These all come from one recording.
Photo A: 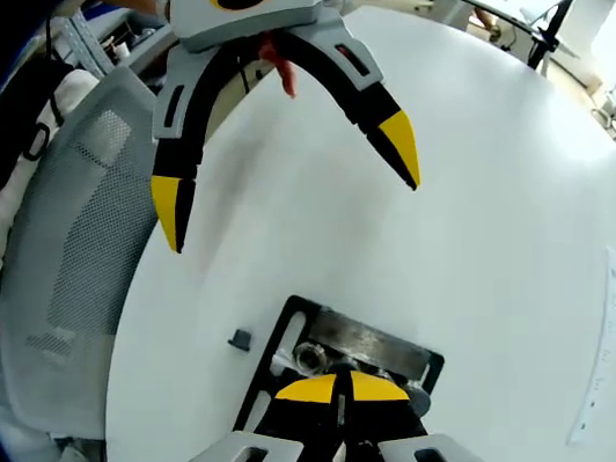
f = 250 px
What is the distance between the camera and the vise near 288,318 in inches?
7.3 in.

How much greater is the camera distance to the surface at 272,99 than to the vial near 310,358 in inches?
5.9 in.

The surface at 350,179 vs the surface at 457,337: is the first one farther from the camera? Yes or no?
Yes.

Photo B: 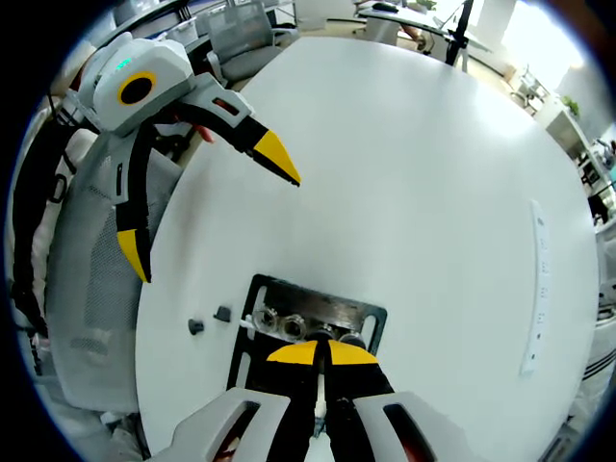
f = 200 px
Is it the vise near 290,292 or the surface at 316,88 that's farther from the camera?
The surface at 316,88.

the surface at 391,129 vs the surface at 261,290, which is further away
The surface at 391,129.

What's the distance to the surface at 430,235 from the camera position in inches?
8.1 in.

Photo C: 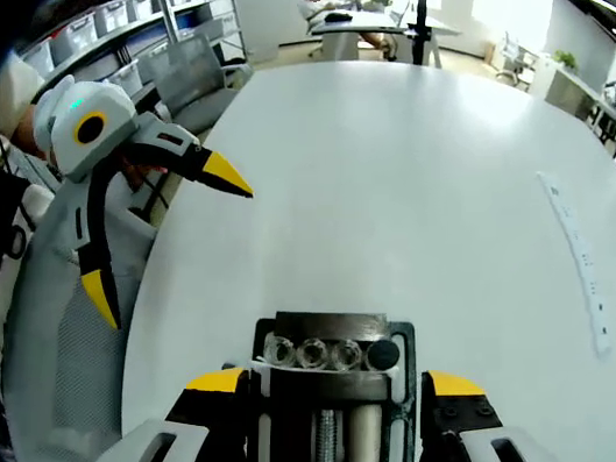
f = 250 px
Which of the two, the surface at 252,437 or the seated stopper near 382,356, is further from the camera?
The surface at 252,437.

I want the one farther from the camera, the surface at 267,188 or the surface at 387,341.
The surface at 267,188.

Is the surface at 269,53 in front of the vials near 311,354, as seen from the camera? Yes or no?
No.

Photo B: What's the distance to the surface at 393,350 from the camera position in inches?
7.0 in.

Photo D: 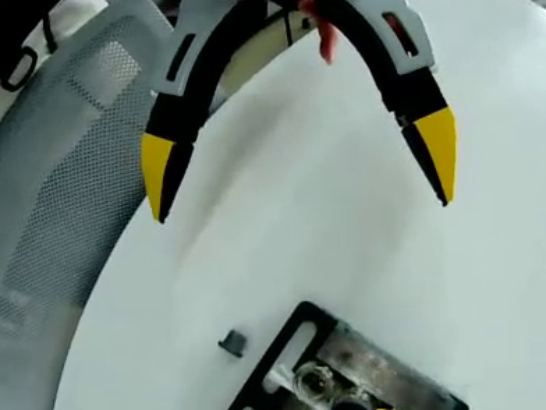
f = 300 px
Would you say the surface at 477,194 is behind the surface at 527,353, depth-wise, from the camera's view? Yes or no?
Yes.

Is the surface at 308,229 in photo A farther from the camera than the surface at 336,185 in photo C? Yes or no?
No.

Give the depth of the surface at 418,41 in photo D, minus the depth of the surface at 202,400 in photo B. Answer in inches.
-1.9 in.

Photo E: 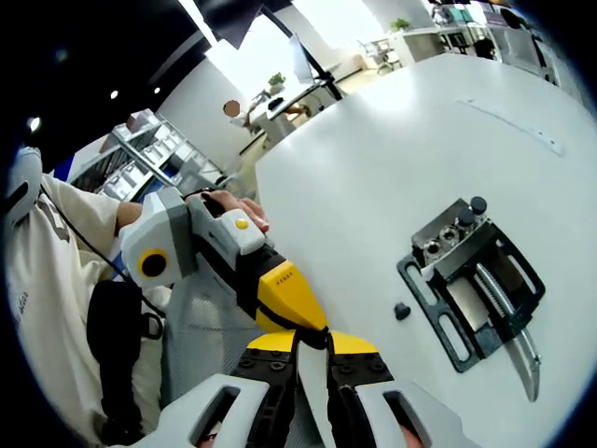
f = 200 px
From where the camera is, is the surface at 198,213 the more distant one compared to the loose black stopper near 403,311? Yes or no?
No.

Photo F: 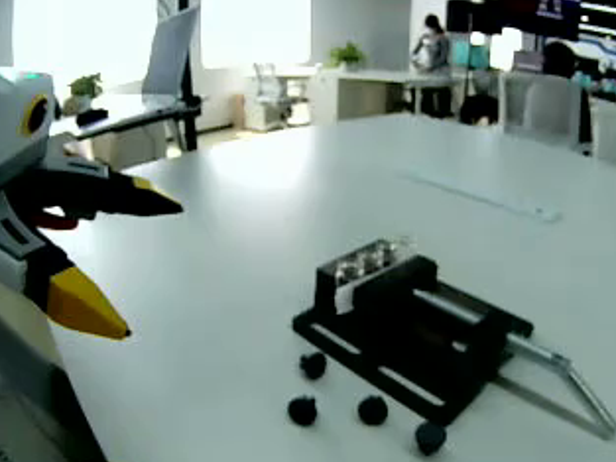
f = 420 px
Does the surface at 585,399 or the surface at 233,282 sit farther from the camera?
The surface at 233,282.

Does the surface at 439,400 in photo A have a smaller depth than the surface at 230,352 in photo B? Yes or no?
Yes.

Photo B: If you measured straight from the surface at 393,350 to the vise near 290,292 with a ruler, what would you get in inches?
4.8 in.

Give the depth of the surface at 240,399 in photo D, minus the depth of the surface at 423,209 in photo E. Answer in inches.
-2.8 in.

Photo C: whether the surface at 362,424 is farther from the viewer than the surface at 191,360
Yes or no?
No.

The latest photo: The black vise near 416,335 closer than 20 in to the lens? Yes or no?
Yes.

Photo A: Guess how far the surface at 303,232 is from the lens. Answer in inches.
8.4 in.

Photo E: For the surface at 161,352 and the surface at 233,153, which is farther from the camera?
The surface at 233,153.

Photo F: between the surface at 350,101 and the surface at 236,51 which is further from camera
The surface at 236,51.

